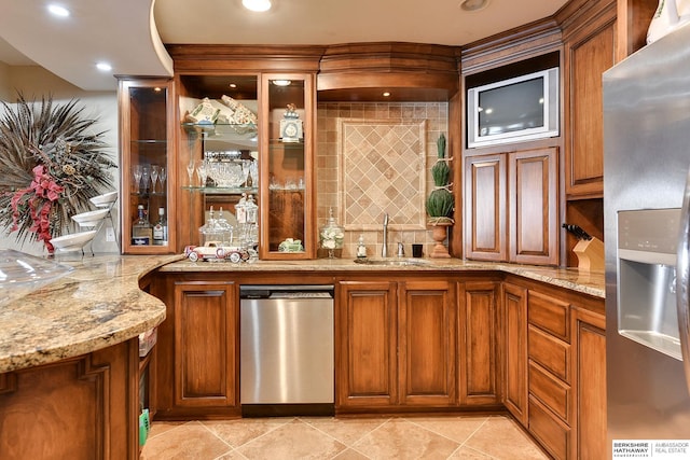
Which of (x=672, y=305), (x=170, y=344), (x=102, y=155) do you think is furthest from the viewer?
(x=102, y=155)

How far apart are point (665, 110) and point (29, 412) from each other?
6.00 feet

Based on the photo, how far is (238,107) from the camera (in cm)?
266

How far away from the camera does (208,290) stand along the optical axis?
2203 mm

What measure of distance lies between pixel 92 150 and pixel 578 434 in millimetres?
3671

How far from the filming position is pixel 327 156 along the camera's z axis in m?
2.88

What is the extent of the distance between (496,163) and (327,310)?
1.54 m

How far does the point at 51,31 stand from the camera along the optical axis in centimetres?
189

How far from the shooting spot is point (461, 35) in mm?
2365

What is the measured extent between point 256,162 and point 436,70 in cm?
150

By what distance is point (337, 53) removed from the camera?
2.49 meters

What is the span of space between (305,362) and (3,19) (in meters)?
2.47

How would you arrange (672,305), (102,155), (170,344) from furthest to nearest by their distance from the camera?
(102,155) → (170,344) → (672,305)

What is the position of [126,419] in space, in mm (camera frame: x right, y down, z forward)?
(-590, 513, 936)

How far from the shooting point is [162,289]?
7.23ft

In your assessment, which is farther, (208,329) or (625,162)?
(208,329)

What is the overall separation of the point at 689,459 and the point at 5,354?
69.6 inches

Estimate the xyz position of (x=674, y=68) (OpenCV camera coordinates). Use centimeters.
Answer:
(95, -47, 100)

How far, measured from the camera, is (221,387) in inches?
86.5

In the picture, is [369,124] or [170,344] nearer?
[170,344]

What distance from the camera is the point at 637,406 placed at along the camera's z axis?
1141 millimetres

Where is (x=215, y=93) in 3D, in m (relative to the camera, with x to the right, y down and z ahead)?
(-1.06, -1.12, 2.82)
